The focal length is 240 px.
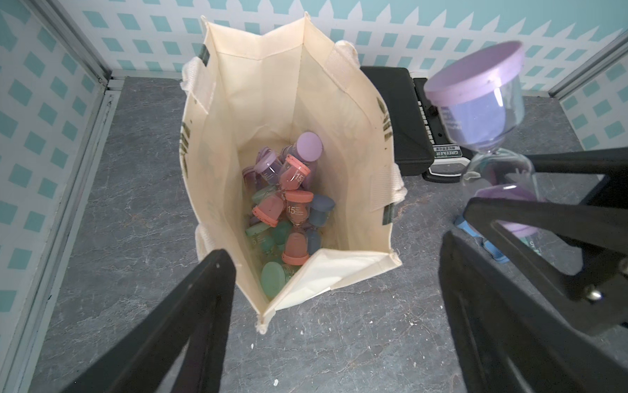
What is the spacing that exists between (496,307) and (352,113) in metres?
0.224

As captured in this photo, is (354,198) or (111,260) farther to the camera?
(111,260)

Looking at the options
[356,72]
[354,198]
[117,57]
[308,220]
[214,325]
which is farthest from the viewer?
[117,57]

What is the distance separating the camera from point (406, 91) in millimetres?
544

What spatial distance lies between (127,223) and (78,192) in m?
0.116

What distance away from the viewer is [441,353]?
0.431 metres

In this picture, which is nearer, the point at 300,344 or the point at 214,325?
the point at 214,325

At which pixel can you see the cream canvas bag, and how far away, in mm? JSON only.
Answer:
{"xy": [348, 106], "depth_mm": 259}

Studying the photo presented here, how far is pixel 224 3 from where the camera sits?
1.315 feet

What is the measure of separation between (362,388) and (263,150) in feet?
1.248

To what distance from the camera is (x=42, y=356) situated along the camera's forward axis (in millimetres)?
311

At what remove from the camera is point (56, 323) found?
330 millimetres

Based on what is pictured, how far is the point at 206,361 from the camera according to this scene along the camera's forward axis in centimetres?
7.7

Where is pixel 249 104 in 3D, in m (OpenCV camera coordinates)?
(-0.094, -0.125, 0.336)

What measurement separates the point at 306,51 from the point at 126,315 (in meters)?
0.434

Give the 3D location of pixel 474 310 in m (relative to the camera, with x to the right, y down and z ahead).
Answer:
(0.051, 0.034, 0.078)

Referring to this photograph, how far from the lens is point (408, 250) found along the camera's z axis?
502 mm

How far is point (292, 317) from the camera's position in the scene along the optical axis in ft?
1.322

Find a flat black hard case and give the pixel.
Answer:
(399, 113)
